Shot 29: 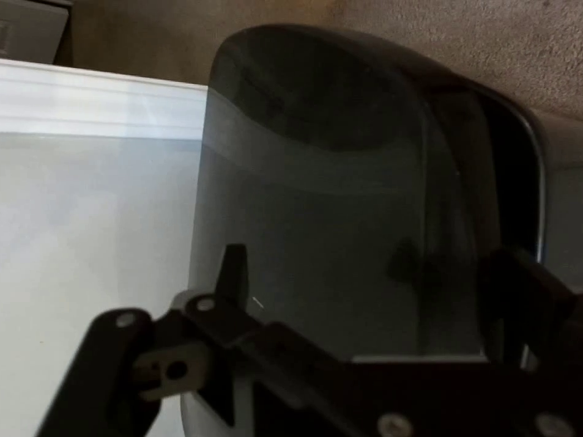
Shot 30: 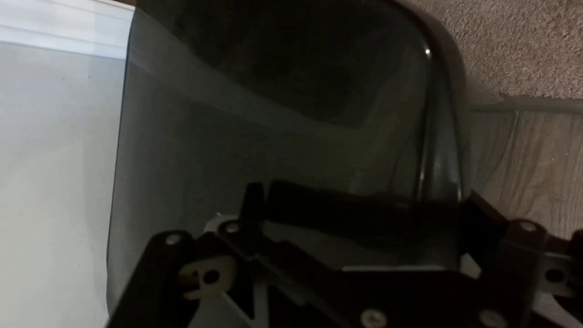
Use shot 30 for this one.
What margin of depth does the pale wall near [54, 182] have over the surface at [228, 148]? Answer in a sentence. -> The pale wall near [54, 182] is more remote from the camera than the surface at [228, 148] by 7.0 inches.
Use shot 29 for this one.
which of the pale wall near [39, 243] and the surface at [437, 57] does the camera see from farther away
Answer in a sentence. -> Between the pale wall near [39, 243] and the surface at [437, 57], the object deeper in the scene is the surface at [437, 57].
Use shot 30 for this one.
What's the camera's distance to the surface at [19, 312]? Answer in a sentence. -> From the lens, the surface at [19, 312] is about 14.5 inches away.
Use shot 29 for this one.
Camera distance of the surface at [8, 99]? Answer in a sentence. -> The surface at [8, 99] has a depth from the camera of 14.7 inches.
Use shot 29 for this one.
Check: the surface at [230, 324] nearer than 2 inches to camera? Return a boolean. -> false
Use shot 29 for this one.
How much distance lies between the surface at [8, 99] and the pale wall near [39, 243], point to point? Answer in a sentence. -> The Euclidean distance from the surface at [8, 99] to the pale wall near [39, 243] measures 5.1 inches.
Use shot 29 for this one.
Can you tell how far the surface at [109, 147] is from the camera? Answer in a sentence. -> The estimated depth of the surface at [109, 147] from the camera is 17.3 inches.
